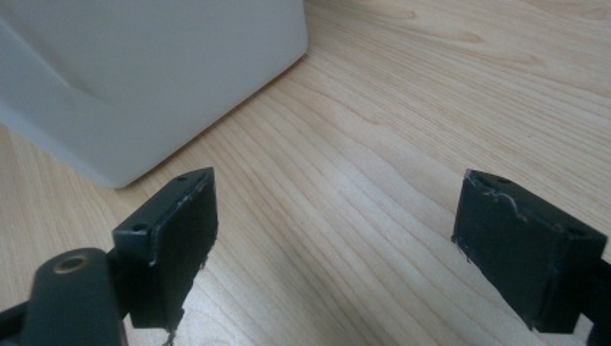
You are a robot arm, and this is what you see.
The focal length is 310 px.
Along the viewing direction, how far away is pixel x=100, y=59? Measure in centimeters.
~12.9cm
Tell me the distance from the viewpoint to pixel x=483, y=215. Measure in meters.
~0.081m
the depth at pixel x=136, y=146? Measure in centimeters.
~16.1cm
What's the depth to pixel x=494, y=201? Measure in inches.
~3.0in
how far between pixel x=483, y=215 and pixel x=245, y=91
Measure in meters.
~0.149m
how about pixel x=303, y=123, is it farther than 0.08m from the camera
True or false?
true
